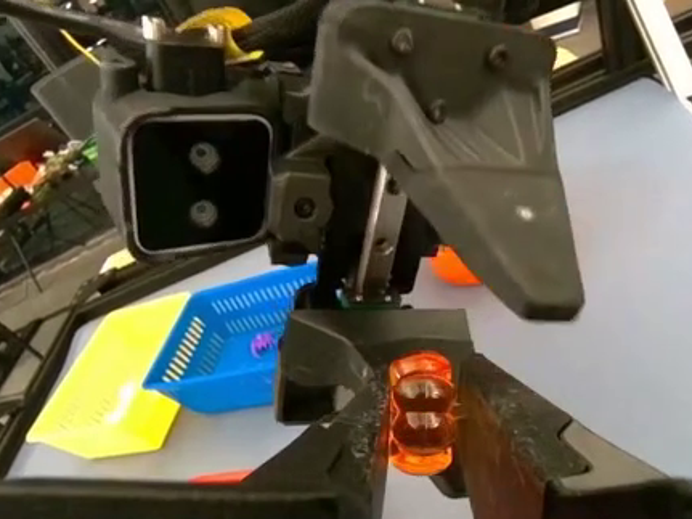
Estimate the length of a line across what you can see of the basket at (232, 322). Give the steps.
Physical size ~ 12.3 cm
Opposite edges: (200, 412), (247, 279)
Apparent size = sqrt((247 - 200)**2 + (412 - 279)**2) = 141 px
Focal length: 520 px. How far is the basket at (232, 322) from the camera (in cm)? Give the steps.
Distance from the camera = focal length * physical size / apparent size = 520 * 12.3 / 141 = 45.4 cm
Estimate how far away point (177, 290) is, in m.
0.65
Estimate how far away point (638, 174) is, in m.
0.43
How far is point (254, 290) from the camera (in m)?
0.47
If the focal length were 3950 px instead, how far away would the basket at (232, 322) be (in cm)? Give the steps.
Distance from the camera = focal length * physical size / apparent size = 3950 * 12.3 / 141 = 344.6 cm
